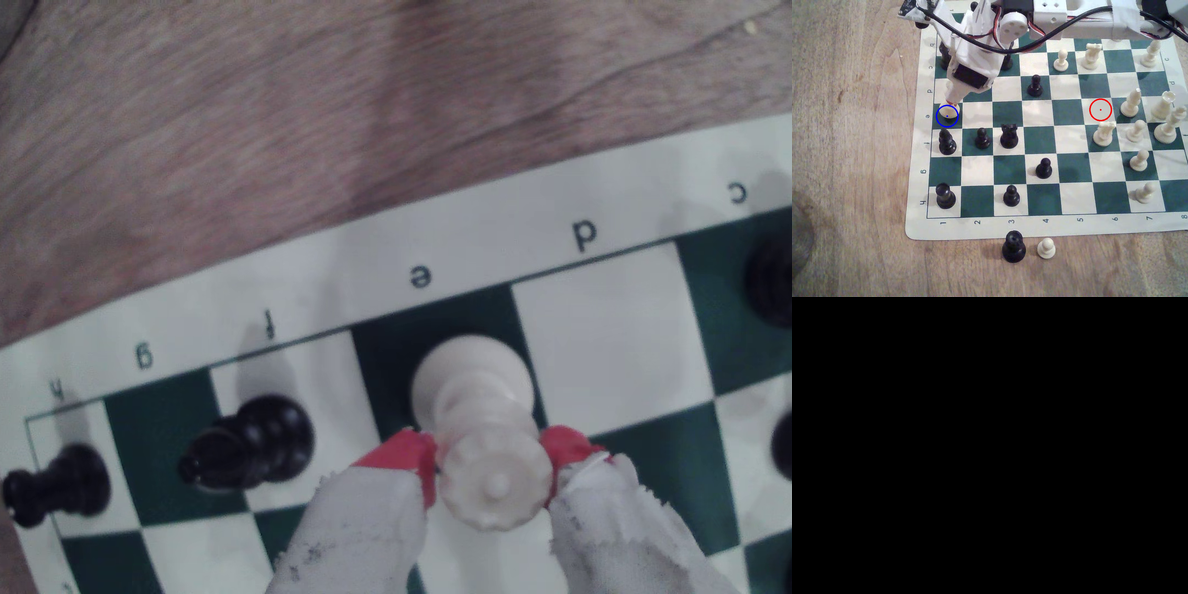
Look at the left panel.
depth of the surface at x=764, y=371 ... 5.3 inches.
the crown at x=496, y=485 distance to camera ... 4.0 inches.
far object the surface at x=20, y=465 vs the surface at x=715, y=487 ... The surface at x=20, y=465.
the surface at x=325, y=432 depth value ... 6.1 inches.
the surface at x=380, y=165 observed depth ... 6.2 inches.
